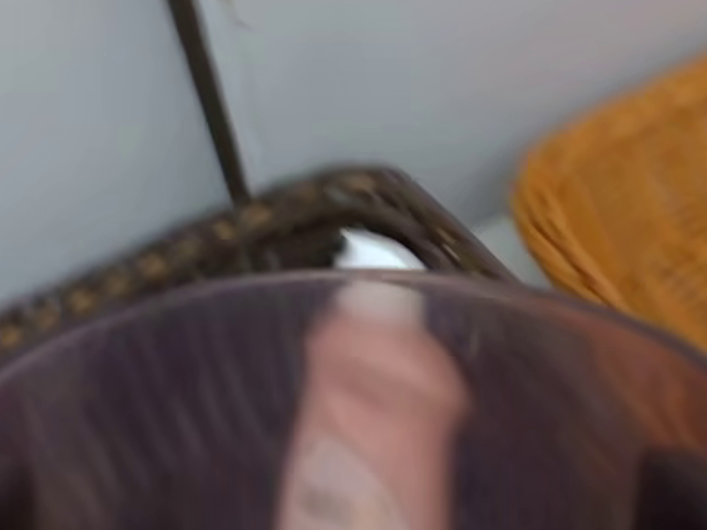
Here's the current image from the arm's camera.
The distance from the camera to the point at x=75, y=75 is 36.0 cm.
In the comparison between the point at x=340, y=17 and the point at x=633, y=198, the closer to the camera is the point at x=340, y=17.
In this image, the depth of the point at x=201, y=181 is roughly 42.6 cm.
The depth at the point at x=570, y=280 is 40.5 cm.
